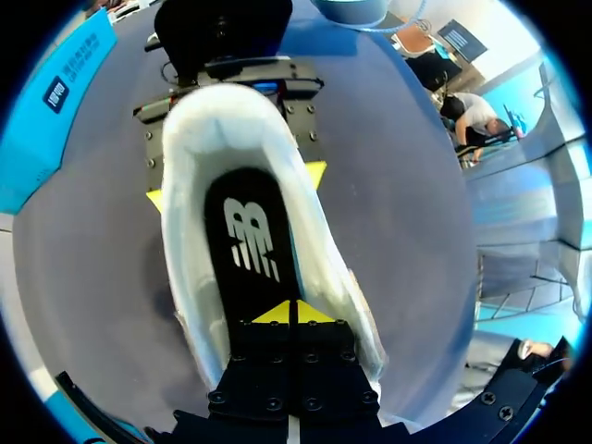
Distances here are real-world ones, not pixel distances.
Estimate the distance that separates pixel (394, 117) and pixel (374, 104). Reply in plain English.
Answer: Pixel (394, 117) and pixel (374, 104) are 3.5 cm apart.
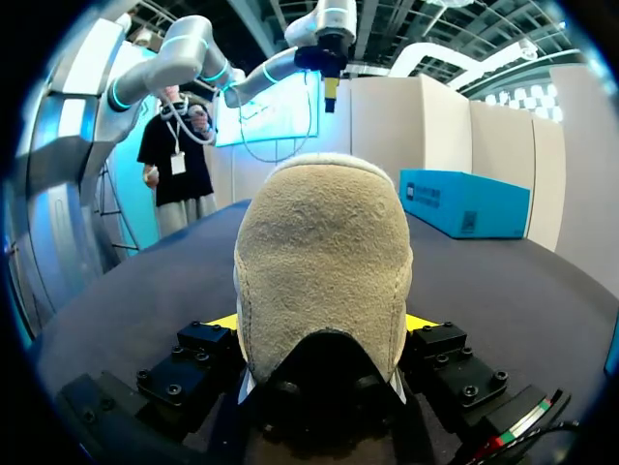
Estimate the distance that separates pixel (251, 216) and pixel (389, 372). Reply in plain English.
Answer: Pixel (251, 216) and pixel (389, 372) are 9.2 cm apart.
